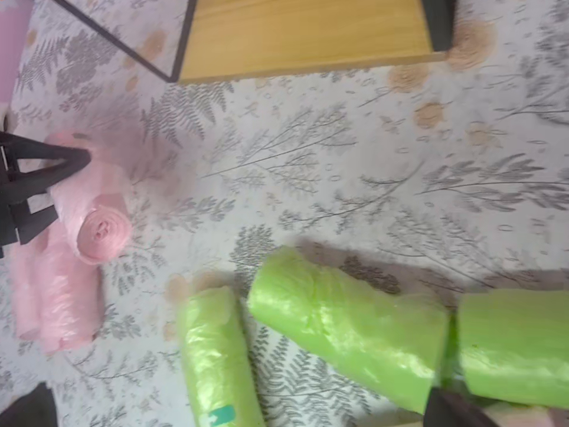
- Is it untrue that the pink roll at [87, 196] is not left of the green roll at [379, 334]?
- yes
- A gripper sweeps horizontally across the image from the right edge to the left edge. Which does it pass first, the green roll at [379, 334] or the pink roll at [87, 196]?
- the green roll
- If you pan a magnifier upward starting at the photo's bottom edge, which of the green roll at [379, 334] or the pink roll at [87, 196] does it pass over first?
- the green roll
